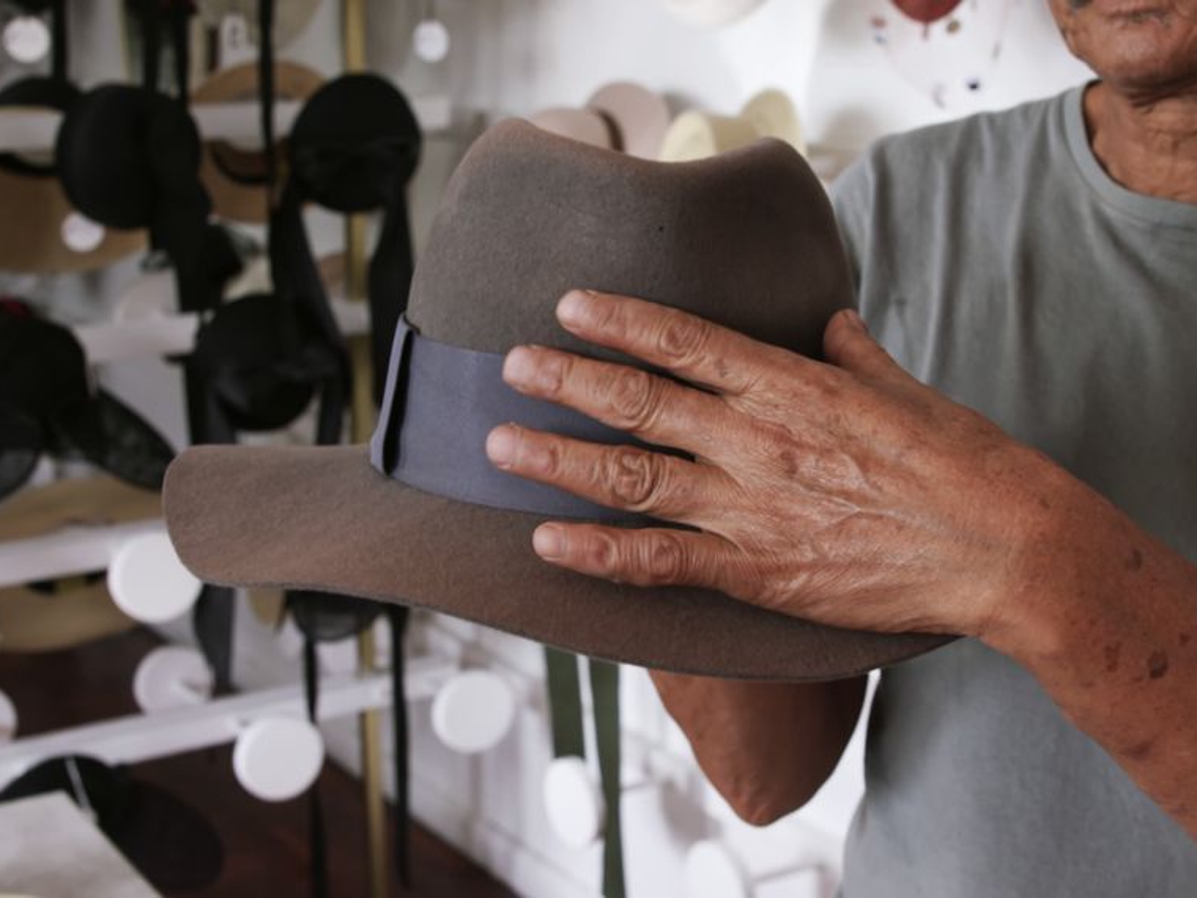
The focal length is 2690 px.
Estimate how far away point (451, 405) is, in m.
1.00
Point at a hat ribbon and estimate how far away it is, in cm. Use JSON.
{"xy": [460, 427], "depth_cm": 99.8}
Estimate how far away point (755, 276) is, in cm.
99.8
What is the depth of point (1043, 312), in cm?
117.9
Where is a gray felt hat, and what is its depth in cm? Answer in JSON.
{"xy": [462, 393], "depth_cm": 99.9}
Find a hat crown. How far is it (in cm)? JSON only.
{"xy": [627, 240], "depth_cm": 98.1}
